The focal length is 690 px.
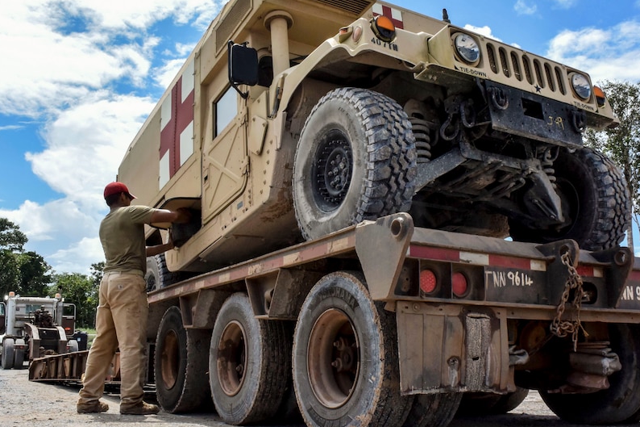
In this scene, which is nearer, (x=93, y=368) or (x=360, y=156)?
(x=360, y=156)

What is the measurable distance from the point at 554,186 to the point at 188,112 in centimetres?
420

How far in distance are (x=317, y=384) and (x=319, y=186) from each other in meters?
1.38

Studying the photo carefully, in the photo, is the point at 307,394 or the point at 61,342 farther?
the point at 61,342

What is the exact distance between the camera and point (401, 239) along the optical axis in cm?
365

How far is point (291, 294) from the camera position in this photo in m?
5.07

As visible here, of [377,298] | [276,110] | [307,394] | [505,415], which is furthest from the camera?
[505,415]

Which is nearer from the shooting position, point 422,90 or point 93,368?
point 422,90

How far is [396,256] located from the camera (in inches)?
144

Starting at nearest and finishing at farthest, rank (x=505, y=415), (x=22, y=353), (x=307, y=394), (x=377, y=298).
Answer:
(x=377, y=298) < (x=307, y=394) < (x=505, y=415) < (x=22, y=353)

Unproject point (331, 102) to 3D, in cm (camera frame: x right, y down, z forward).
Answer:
(8, -75, 475)

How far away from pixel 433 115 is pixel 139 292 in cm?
353

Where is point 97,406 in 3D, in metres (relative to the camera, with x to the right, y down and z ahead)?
(-2.18, 1.89, 6.87)

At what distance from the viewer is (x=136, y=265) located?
22.9ft

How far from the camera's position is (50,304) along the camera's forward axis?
21.1m

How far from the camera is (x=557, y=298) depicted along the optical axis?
4.36 meters

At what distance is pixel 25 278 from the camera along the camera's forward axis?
54.5 meters

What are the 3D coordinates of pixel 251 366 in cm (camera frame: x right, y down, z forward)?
(-55, 123, 558)

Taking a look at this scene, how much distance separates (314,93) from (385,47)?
1.06 m

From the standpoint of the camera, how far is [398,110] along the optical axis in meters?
4.46

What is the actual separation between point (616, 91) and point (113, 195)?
2054cm

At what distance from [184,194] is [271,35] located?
2425 millimetres

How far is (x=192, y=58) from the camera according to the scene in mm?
7904
